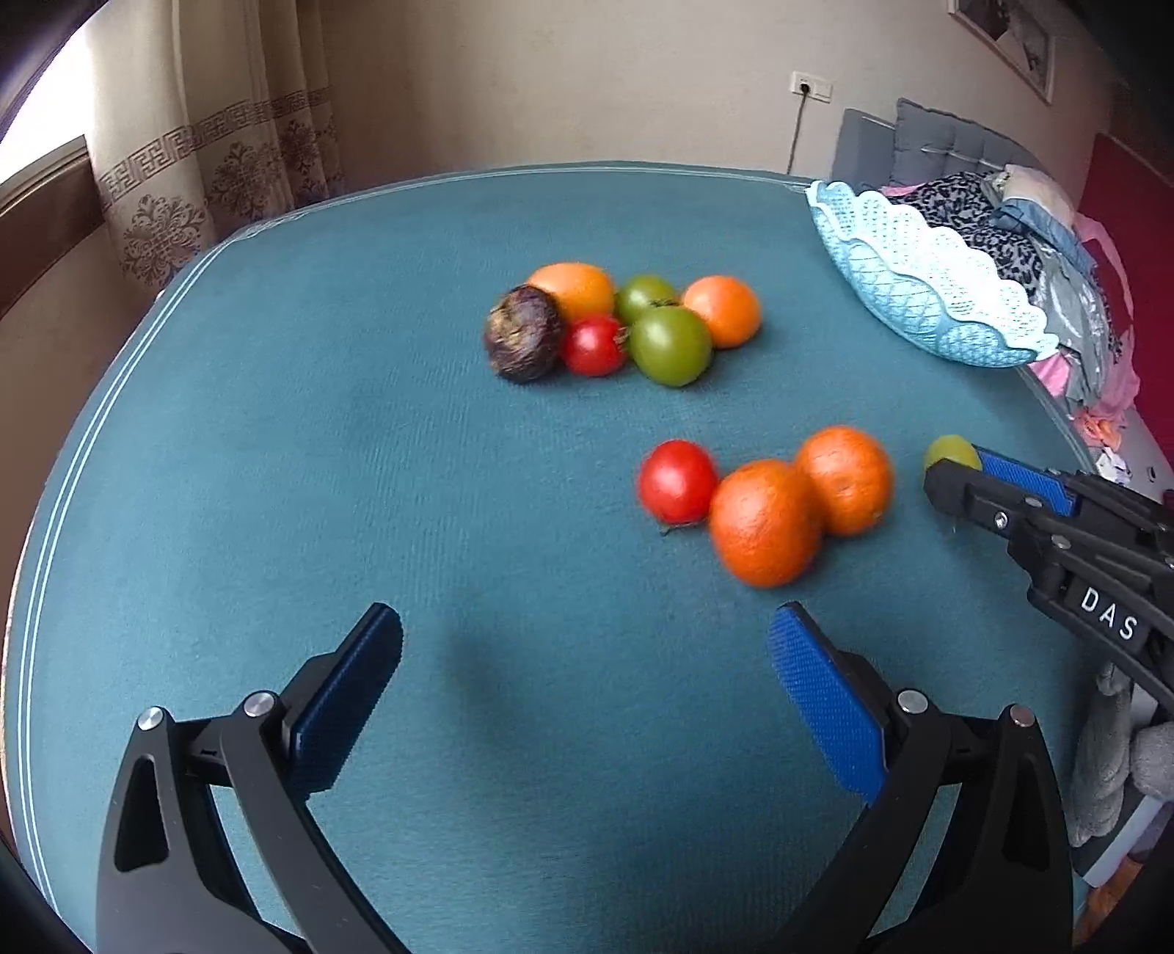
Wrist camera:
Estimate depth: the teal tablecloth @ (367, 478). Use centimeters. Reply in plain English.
In camera coordinates, the teal tablecloth @ (367, 478) has a depth of 15.7 centimeters.
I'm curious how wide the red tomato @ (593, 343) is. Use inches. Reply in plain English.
A gripper closing on the red tomato @ (593, 343) needs an opening of about 0.9 inches.
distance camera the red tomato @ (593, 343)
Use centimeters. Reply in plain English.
The red tomato @ (593, 343) appears at a camera distance of 18.1 centimeters.
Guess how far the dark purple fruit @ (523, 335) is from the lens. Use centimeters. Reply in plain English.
The dark purple fruit @ (523, 335) is at a depth of 17.1 centimeters.
